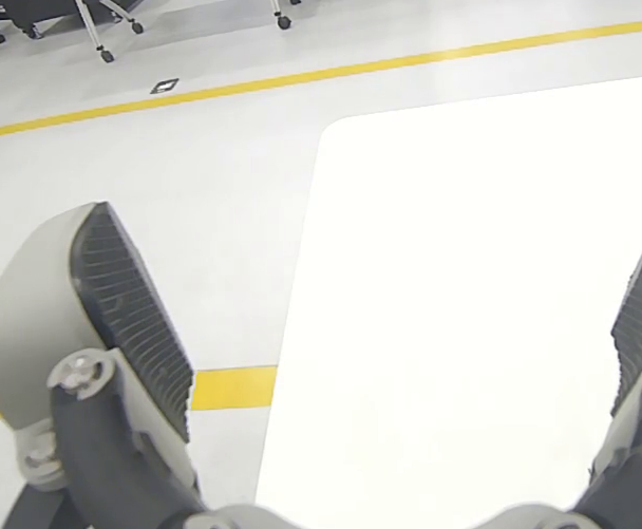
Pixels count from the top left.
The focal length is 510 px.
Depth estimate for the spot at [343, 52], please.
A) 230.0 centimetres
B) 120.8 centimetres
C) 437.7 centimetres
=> A
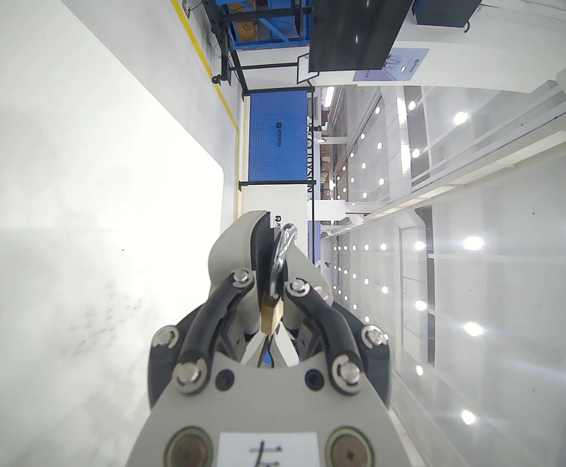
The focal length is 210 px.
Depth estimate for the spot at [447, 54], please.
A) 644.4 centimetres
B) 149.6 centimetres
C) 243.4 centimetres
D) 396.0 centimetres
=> C
